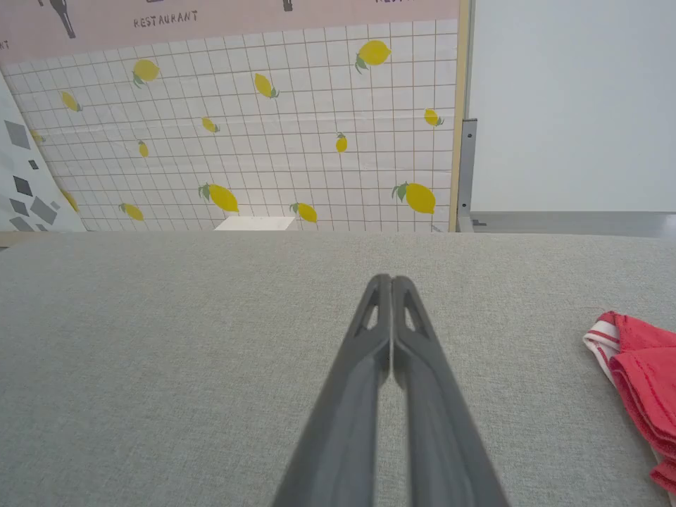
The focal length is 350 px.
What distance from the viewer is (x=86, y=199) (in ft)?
4.127

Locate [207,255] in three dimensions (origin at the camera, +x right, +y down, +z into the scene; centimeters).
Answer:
(-16.6, 0.2, 46.9)

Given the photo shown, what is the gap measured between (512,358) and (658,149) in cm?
107.5

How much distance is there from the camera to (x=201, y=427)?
25.5cm

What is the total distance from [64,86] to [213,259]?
3.183ft

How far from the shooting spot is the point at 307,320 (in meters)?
0.330

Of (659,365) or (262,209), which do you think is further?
(262,209)

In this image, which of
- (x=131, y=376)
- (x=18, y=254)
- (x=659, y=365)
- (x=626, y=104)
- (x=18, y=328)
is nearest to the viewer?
(x=659, y=365)

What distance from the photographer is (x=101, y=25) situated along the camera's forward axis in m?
0.913

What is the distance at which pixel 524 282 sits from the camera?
34.1 cm

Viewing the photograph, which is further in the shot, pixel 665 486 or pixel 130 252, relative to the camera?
pixel 130 252

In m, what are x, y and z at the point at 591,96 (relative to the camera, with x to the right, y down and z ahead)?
(0.689, -0.431, 0.859)

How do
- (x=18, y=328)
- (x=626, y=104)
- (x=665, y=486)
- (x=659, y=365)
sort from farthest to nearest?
1. (x=626, y=104)
2. (x=18, y=328)
3. (x=659, y=365)
4. (x=665, y=486)

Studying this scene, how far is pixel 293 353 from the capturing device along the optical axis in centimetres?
29.9

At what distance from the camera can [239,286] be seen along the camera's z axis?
0.392 metres

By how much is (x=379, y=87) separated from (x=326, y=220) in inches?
15.82

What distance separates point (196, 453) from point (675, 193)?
4.474 ft

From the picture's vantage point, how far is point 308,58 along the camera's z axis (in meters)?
0.838

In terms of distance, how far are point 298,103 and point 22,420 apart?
81.5 cm

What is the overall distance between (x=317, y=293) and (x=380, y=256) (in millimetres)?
99

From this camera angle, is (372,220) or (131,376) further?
(372,220)

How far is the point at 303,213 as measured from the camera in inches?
42.43

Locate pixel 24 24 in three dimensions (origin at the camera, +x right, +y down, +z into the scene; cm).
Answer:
(-83.6, -61.1, 96.1)
